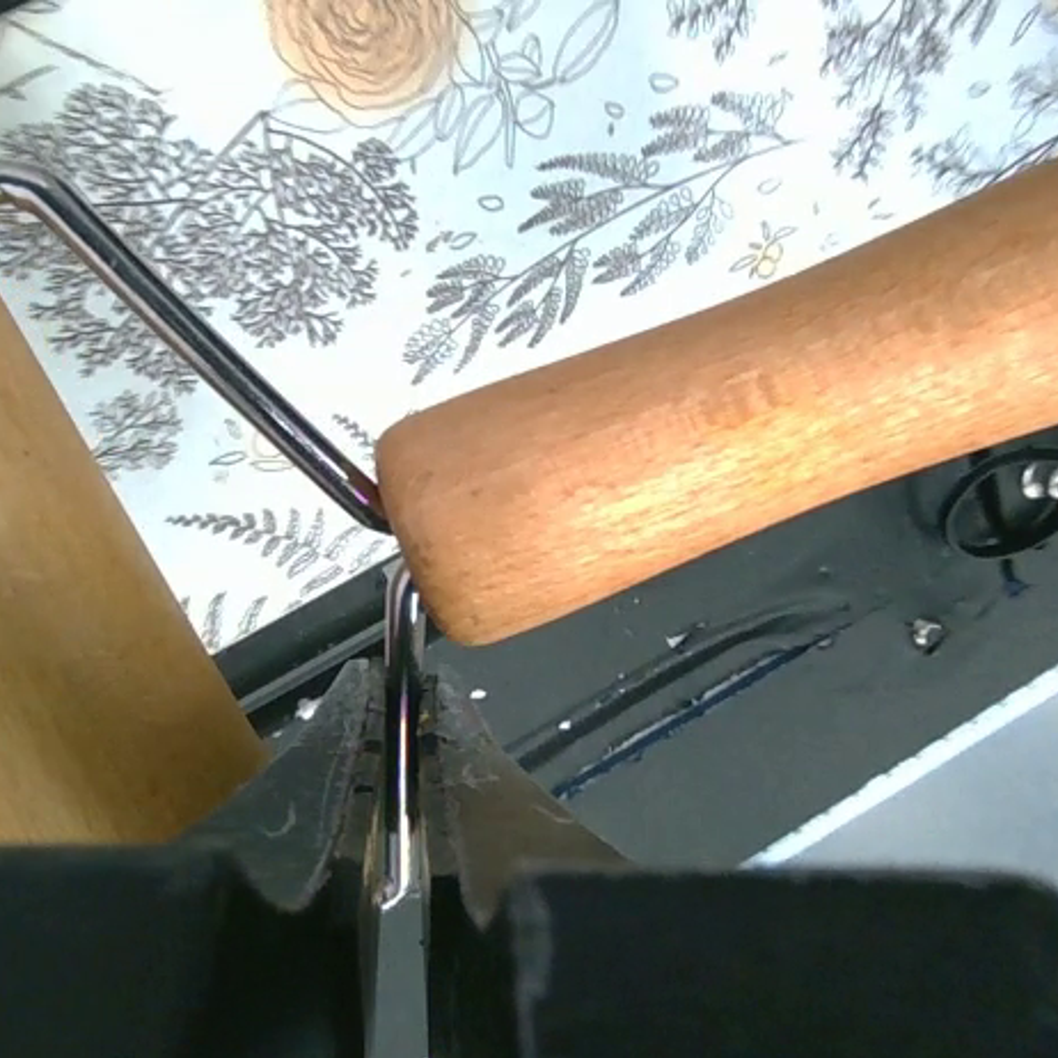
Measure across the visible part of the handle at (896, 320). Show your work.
Actual size ≈ 2.5 cm
Edge pixels: (868, 246), (950, 457)
Size in the image = √((950 - 868)² + (457 - 246)²) = 226 px
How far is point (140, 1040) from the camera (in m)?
0.03
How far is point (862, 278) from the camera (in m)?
0.11
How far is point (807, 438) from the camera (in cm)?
10.4
